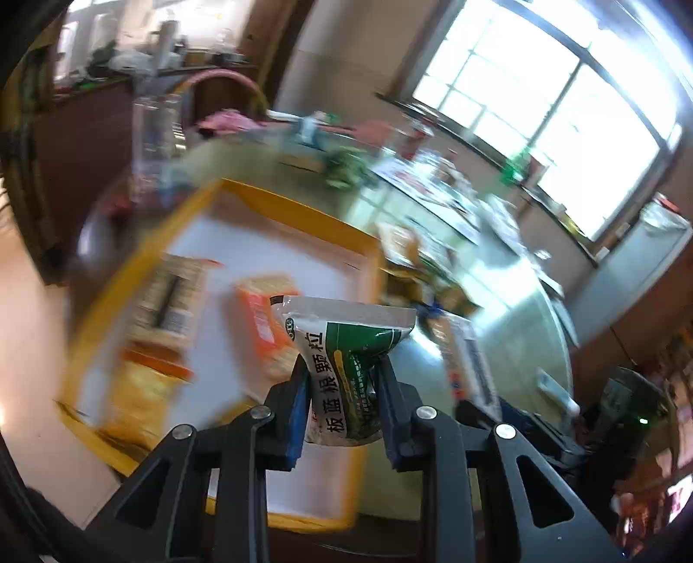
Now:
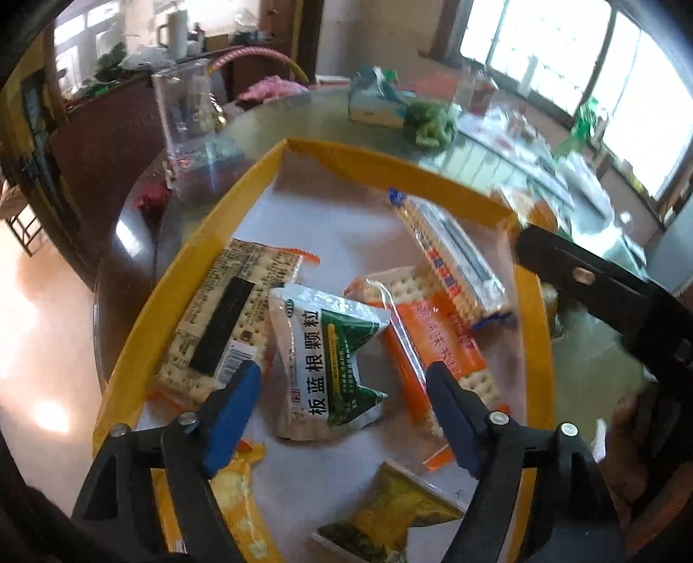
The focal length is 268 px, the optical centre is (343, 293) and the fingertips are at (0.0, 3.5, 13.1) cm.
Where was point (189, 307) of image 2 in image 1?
[142, 292]
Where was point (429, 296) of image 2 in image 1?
[282, 292]
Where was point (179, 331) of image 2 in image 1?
[136, 305]
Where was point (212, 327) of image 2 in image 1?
[161, 303]
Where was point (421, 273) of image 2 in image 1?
[285, 278]
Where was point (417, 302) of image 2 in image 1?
[272, 295]
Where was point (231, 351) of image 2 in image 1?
[172, 314]
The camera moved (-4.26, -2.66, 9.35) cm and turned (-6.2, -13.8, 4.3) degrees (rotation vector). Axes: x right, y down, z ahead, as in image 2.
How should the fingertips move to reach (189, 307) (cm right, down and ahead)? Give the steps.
In image 1: (142, 292)
Lens distortion: too large to triangulate
Depth ≈ 13.6 cm
Right of the camera ≈ -8.9 cm
Down from the camera ≈ 0.8 cm
Offset = (right, down, depth) − fingertips = (-8.9, 0.8, 13.6) − (0.0, 3.5, 13.1) = (-8.9, -2.7, 0.5) cm
Would closing now pinch that exact spot? no
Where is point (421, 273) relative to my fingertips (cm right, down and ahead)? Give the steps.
In image 1: (285, 278)
Lens distortion: small
Without the rotation = (285, 278) rotated by (6.2, 13.8, -4.3) degrees = (348, 251)
Shift in x = 348 − 421 = -73 px
Pixels from centre = 348 − 343 = 5 px
Depth = (focal length × move right − pixels from centre × move ahead) / shift = (268 × (-4.26) − 5 × 9.35) / (-73) = (-1141.68 − 46.75) / (-73) = -1188.43 / (-73) = 16.3 cm
Right of the camera ≈ 4.9 cm
Down from the camera ≈ -1.2 cm
Offset = (right, down, depth) − fingertips = (4.9, -1.2, 16.3) − (0.0, 3.5, 13.1) = (4.9, -4.7, 3.2) cm
Would closing now pinch that exact spot? no
